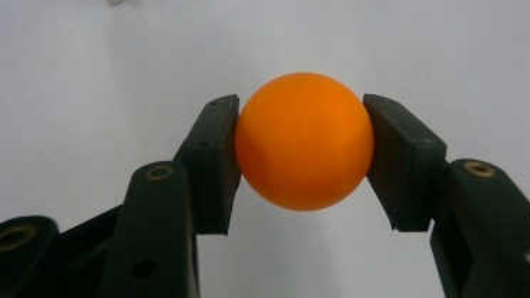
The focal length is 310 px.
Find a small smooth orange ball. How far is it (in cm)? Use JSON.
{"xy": [302, 131], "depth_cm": 8.8}
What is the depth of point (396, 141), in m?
0.083
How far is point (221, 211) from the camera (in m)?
0.081
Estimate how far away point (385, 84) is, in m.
0.224
